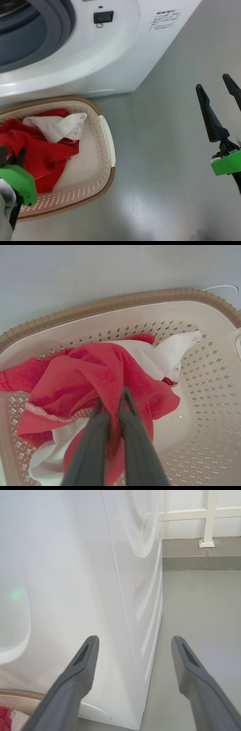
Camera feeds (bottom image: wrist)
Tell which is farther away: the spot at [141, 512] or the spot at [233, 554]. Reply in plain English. Between the spot at [233, 554] and the spot at [141, 512], the one that lies farther from the camera is the spot at [233, 554].
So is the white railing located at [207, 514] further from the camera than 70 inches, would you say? No
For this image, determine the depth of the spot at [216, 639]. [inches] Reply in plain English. The estimated depth of the spot at [216, 639] from the camera is 20.5 inches.
